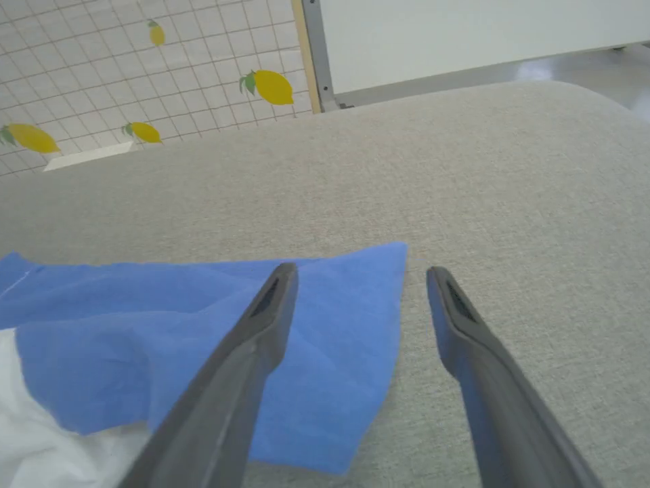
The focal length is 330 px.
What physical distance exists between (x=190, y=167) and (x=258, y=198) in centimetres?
9.3

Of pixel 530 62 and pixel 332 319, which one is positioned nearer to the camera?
pixel 332 319

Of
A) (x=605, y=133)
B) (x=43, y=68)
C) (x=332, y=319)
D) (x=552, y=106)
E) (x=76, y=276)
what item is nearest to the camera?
(x=332, y=319)

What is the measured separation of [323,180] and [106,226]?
6.80 inches

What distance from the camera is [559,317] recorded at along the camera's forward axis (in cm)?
16.4

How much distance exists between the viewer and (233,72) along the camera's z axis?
0.767 meters

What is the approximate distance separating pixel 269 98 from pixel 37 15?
46.5 cm

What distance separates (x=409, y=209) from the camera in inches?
9.17

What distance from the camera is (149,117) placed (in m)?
0.823

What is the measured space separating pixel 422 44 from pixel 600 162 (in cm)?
86.0

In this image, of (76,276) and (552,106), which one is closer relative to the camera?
(76,276)

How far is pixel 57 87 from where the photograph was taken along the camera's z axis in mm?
745

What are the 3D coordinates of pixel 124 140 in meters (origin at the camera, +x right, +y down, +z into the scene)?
(-0.498, -0.258, 0.855)

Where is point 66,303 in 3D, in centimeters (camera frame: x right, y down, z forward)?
(-16.1, 3.7, 21.5)

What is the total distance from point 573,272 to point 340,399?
0.488 ft

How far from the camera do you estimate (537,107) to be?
1.036 feet

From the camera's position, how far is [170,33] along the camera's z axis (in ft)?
2.289

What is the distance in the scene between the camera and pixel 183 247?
236 mm

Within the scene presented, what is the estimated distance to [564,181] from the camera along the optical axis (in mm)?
235

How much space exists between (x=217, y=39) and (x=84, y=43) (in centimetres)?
26.7

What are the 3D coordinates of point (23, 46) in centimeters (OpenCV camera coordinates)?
(-61.2, -40.1, 68.0)

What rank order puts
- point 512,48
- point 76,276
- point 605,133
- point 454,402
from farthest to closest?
1. point 512,48
2. point 605,133
3. point 76,276
4. point 454,402

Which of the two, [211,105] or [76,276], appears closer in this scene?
[76,276]
